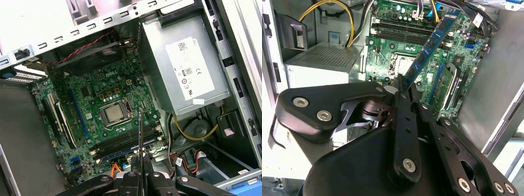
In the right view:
Q: How far is point 514,53 from me, looking through this camera in inches? Just the number.
A: 10.5
Q: Could you figure out which of point 491,27 and the green motherboard seen at 385,57 is farther away?
A: green motherboard seen at 385,57
Q: how far away is point 317,43 from the camera in this shot
Use inches. Just the number.
A: 13.3
Q: Looking at this photo, what's the depth of point 343,60 in inches? Just the number.
A: 10.0
